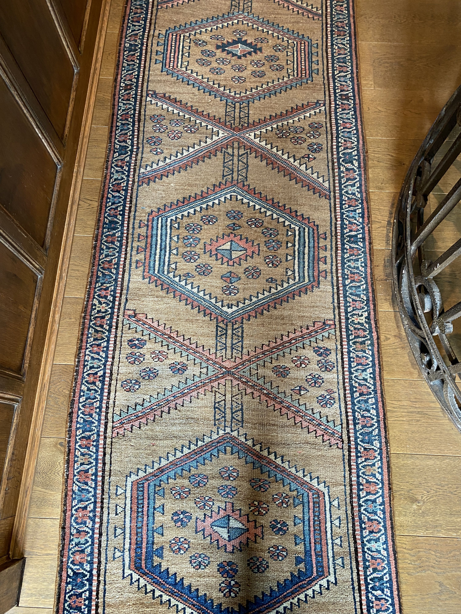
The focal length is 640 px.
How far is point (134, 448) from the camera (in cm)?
158.7
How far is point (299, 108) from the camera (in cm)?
188.4
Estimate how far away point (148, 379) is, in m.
1.63
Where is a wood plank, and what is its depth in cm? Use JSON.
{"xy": [40, 562], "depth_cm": 152.0}
